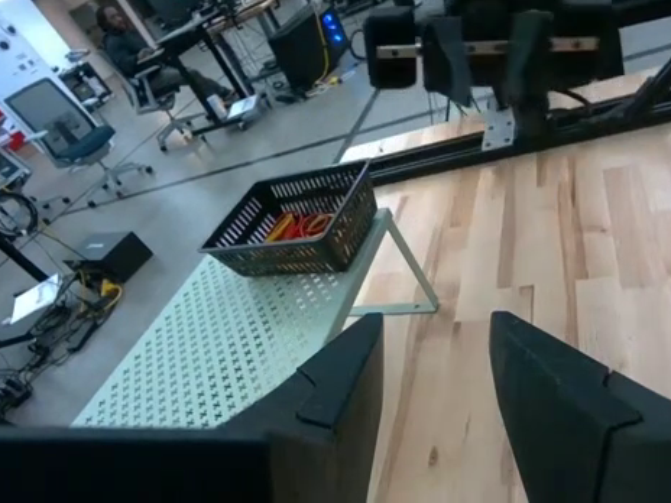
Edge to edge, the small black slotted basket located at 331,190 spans 17.4 cm.
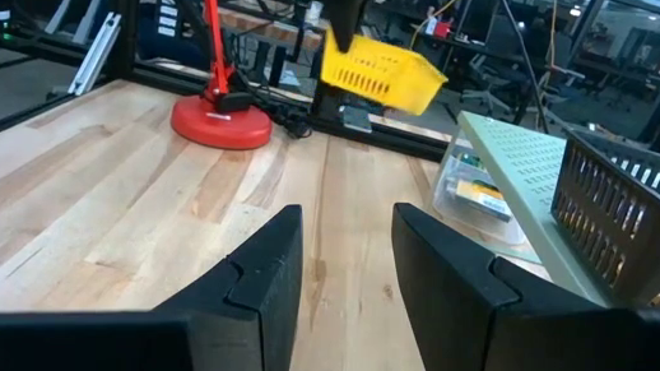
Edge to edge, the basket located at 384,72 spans 5.9 cm.
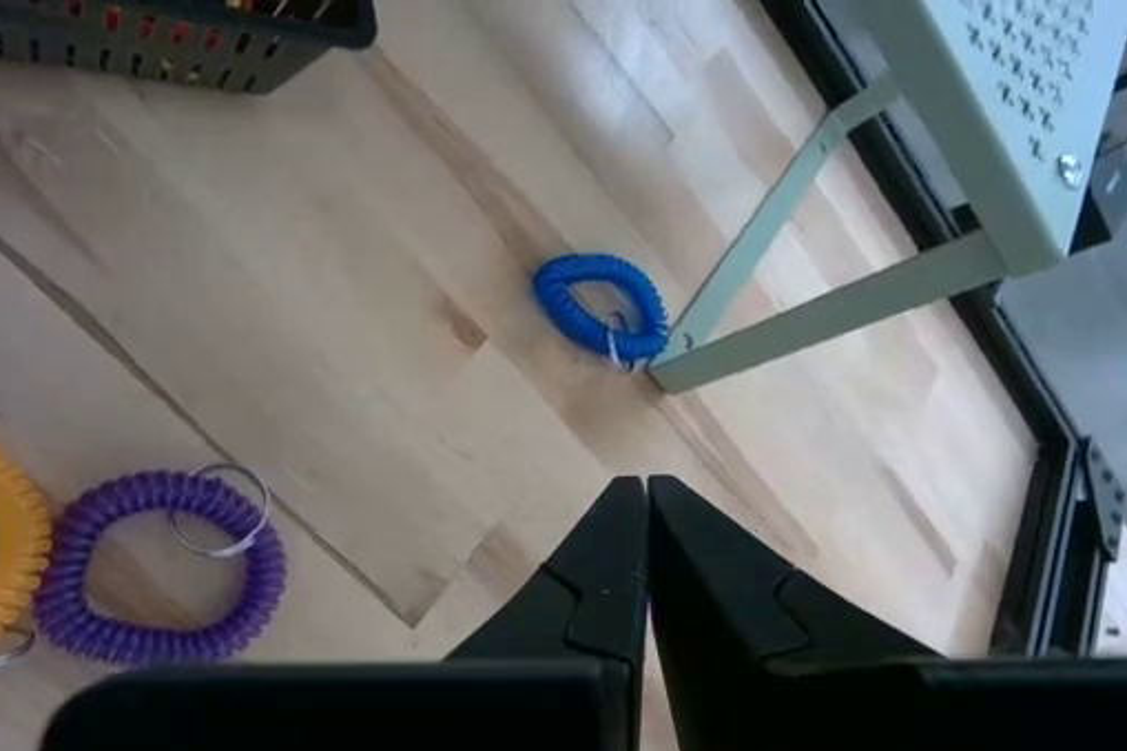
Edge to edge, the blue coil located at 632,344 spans 5.3 cm.
